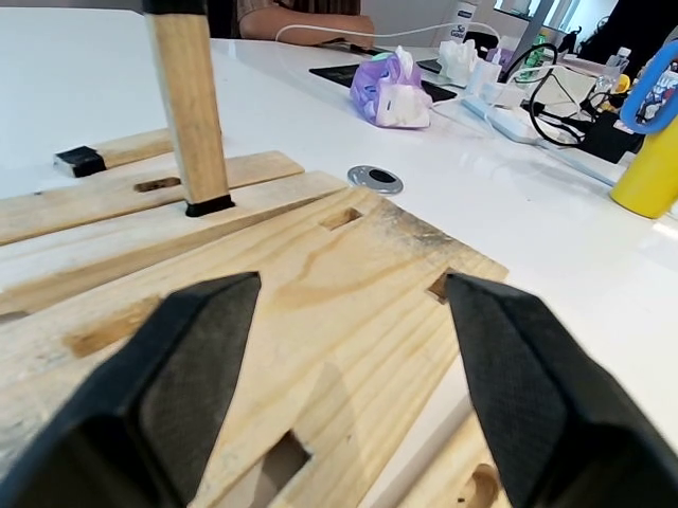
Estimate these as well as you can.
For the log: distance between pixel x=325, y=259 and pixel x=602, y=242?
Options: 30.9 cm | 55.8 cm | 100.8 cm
30.9 cm
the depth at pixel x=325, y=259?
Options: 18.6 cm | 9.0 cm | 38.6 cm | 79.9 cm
18.6 cm
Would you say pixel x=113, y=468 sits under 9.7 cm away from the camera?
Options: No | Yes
Yes
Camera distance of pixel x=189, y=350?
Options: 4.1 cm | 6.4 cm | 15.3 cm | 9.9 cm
6.4 cm
